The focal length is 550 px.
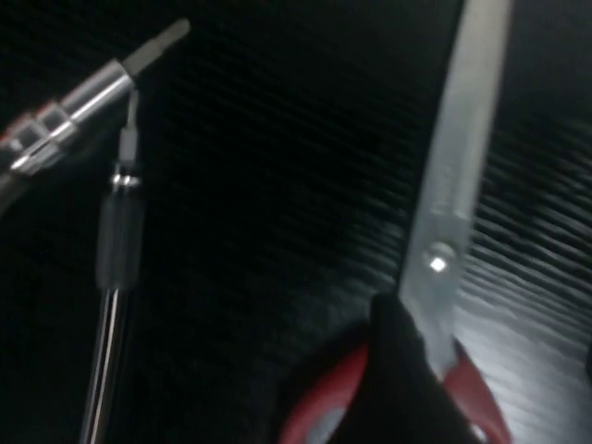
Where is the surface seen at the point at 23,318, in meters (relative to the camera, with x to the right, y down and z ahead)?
(-0.064, 0.022, 0.136)

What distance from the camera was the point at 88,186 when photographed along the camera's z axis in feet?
0.42

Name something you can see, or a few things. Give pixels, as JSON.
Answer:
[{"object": "blade", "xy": [454, 184]}]

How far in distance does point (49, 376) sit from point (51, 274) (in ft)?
0.08

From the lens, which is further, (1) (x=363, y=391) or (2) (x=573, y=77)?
(2) (x=573, y=77)

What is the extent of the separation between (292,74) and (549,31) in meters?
0.06

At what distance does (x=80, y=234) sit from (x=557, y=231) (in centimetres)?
11.2

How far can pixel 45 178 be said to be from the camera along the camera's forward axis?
0.421ft

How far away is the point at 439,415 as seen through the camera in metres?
0.07

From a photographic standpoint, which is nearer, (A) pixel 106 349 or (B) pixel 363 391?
(B) pixel 363 391

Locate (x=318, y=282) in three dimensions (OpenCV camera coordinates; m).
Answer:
(0.007, 0.013, 0.135)

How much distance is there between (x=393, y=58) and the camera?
0.12 m

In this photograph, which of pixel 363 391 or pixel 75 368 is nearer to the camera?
pixel 363 391

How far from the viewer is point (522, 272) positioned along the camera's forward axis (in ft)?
0.44

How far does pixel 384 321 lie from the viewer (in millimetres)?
102

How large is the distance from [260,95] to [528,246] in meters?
0.07

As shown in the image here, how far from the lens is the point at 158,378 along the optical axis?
0.14 meters

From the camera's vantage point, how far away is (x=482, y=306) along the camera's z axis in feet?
0.45
